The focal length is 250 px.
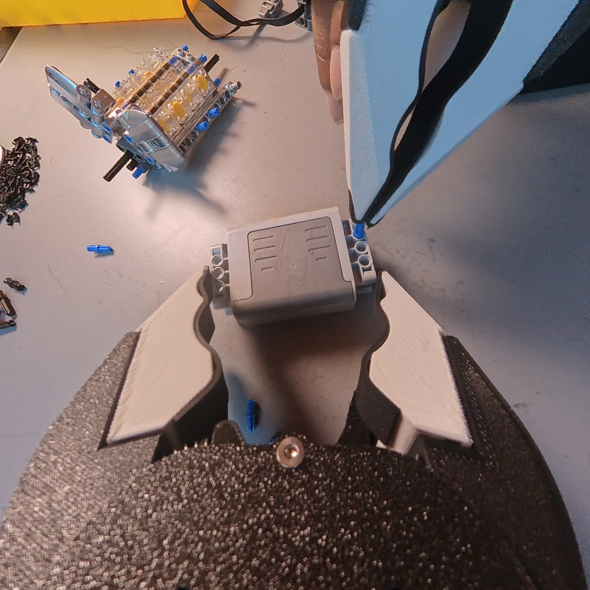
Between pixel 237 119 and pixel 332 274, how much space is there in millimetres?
171

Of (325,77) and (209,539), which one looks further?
(325,77)

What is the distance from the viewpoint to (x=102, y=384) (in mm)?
70

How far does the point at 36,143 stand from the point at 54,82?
5.02 inches

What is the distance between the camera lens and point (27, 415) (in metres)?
0.160

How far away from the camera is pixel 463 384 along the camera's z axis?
0.071 m

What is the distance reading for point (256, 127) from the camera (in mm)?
201

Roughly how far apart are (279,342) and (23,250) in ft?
0.729

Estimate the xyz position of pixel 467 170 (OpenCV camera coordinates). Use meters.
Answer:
(0.116, -0.083, 0.166)

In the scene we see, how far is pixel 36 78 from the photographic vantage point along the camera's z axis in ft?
0.847

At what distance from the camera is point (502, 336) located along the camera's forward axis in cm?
13.6

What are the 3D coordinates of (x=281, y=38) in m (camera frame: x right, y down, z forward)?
(-0.013, -0.234, 0.226)

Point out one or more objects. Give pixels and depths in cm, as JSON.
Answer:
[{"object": "grey battery box", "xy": [295, 266], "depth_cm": 13.0}, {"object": "pale counter", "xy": [478, 319], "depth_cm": 14.0}, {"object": "yellow bin", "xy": [96, 11], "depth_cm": 25.6}, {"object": "small blue pin", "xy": [359, 230], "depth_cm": 13.2}]

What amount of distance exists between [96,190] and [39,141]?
9.6 cm

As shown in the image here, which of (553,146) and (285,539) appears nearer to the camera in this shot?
(285,539)

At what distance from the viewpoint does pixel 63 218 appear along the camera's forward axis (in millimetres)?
201

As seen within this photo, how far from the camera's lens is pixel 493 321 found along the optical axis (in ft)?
0.455

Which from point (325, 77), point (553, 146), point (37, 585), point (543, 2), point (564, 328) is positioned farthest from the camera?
point (553, 146)
